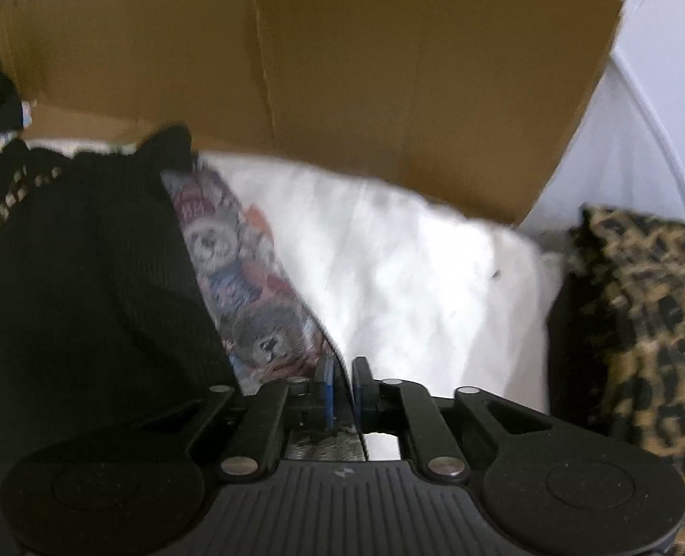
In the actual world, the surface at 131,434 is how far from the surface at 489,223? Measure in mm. 281 millimeters.
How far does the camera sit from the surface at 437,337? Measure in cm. 19.4 centimeters.
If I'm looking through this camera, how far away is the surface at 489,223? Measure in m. 0.271 meters.
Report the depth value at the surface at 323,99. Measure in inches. 9.9 inches.
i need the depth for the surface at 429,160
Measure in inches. 10.1 inches.
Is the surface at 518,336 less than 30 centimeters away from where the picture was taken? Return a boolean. True
